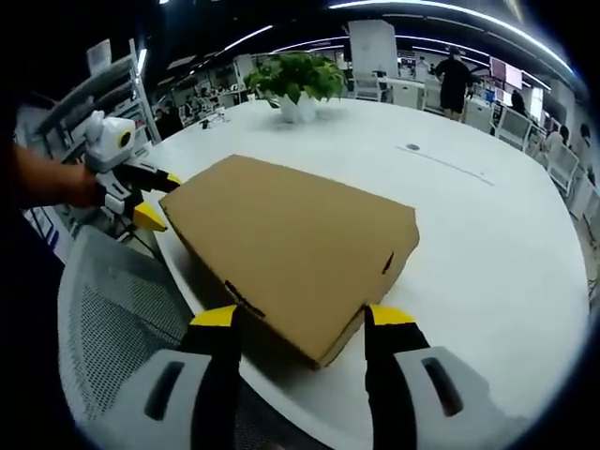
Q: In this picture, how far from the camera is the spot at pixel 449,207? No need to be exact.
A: around 11 inches
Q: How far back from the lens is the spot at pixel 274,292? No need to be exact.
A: around 5 inches
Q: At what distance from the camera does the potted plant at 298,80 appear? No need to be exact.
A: around 22 inches
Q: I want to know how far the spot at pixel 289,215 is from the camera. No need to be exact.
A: around 7 inches
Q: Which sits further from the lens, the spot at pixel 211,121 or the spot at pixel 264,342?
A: the spot at pixel 211,121
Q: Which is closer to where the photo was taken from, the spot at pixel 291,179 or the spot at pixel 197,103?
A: the spot at pixel 291,179
